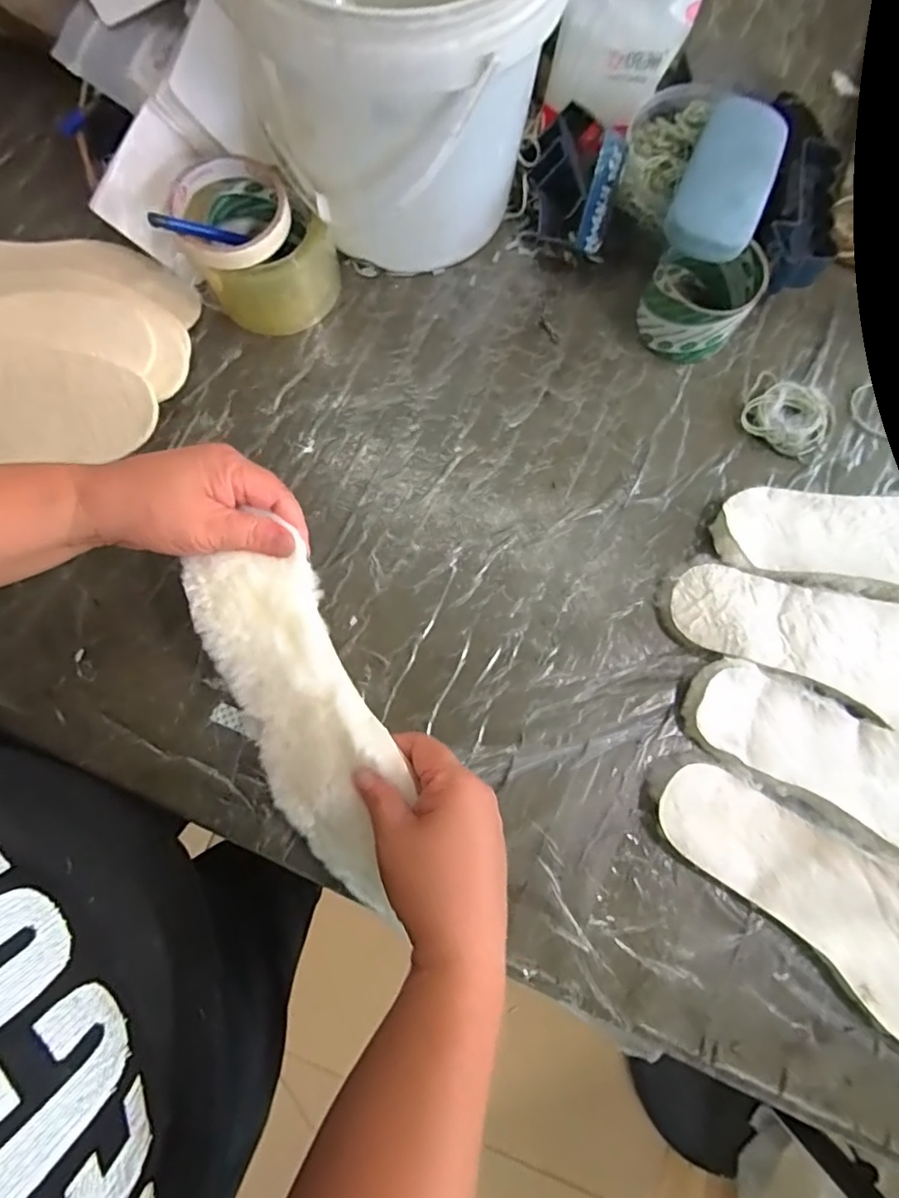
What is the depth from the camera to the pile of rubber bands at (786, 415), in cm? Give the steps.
Edge pixels: (742, 402), (831, 429)
Physical size parallel to the image plane ≈ 7.6 cm
Apparent size = sqrt((831 - 742)^2 + (429 - 402)^2) = 93 px
Focal length ≈ 570 px
Depth = focal length * physical size / apparent size = 570 * 7.6 / 93 = 46.6 cm
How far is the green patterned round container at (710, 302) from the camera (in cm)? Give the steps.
Edge pixels: (640, 296), (762, 296)
Physical size parallel to the image plane ≈ 10.0 cm
Apparent size = 762 - 640 = 122 px
Depth = focal length * physical size / apparent size = 570 * 10.0 / 122 = 46.7 cm
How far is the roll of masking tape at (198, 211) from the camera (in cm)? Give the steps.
Edge pixels: (170, 212), (291, 212)
Physical size parallel to the image plane ≈ 8.9 cm
Apparent size = 291 - 170 = 121 px
Depth = focal length * physical size / apparent size = 570 * 8.9 / 121 = 41.9 cm
